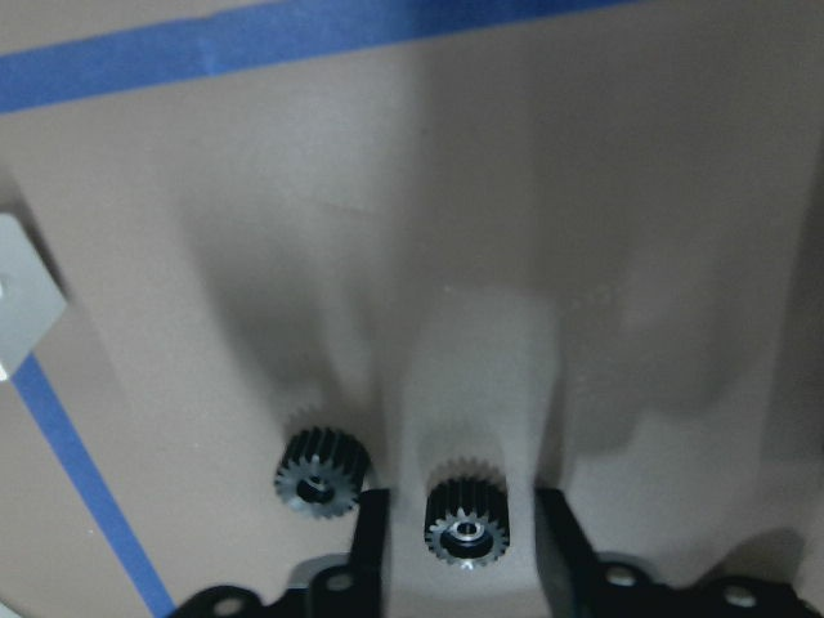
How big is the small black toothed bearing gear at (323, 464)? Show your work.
True size ≈ 2.2 cm
Endpoints: (308, 513), (335, 430)
Apparent size = sqrt((335 - 308)^2 + (513 - 430)^2) = 87 px
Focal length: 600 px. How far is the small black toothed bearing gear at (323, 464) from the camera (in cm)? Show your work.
Depth = focal length * true size / apparent size = 600 * 2.2 / 87 = 15.2 cm
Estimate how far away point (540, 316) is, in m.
0.129
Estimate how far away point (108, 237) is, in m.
0.128
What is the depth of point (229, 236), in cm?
12.5
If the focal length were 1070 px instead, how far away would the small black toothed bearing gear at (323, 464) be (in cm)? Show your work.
Depth = focal length * true size / apparent size = 1070 * 2.2 / 87 = 27.1 cm
